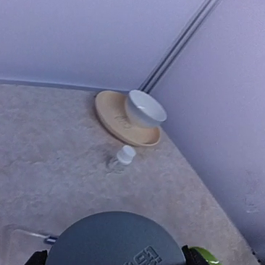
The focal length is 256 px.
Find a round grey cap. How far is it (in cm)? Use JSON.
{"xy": [114, 262], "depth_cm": 7.7}
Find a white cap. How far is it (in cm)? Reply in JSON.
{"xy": [122, 158], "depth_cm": 49.5}
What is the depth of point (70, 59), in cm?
63.2
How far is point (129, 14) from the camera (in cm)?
61.1
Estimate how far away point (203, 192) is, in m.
0.65
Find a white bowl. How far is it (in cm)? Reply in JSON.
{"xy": [145, 107], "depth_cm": 68.5}
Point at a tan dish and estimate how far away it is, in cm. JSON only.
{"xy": [118, 124], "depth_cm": 65.3}
